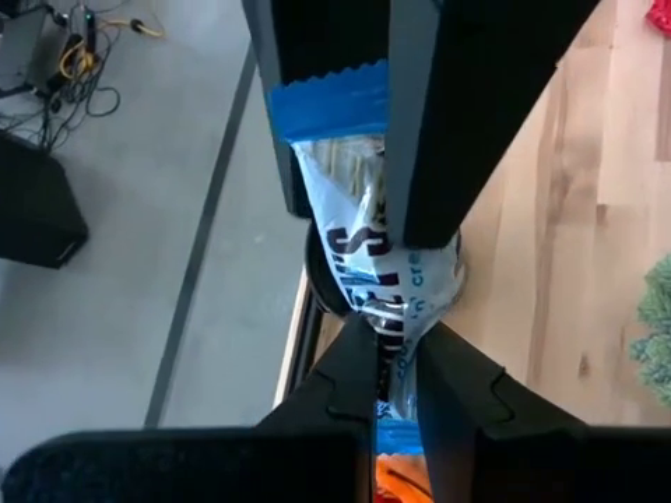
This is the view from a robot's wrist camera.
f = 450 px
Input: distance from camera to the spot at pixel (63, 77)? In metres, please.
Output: 2.595 m.
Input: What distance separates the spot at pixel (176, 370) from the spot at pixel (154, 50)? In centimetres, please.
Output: 159.7 cm.
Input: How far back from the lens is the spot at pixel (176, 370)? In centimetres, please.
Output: 173.5 cm.
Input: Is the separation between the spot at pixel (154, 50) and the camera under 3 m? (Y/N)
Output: Y.
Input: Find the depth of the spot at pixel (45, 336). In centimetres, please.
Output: 216.7 cm.
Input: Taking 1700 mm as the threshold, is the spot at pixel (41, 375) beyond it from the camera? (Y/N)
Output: Y.
